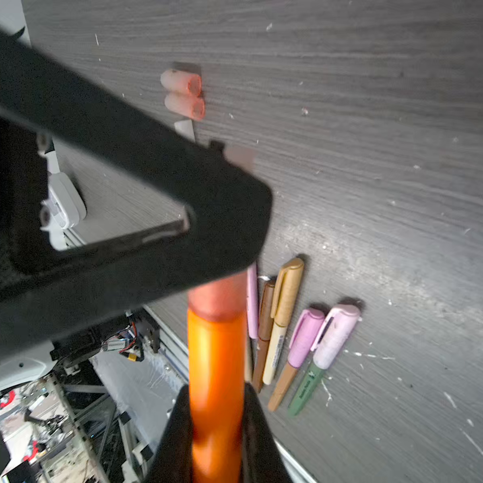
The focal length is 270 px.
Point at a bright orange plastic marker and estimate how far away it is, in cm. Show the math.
Position in the image: (218, 386)
Endpoints: (189, 377), (241, 377)
Span in the image = 241 - 189 = 52 px
Physical span ~ 1.3 cm
Distance = focal length * physical span / span in the image = 270 * 1.3 / 52 = 6.8 cm
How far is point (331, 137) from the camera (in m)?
0.161
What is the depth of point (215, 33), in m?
0.195
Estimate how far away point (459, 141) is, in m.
0.123
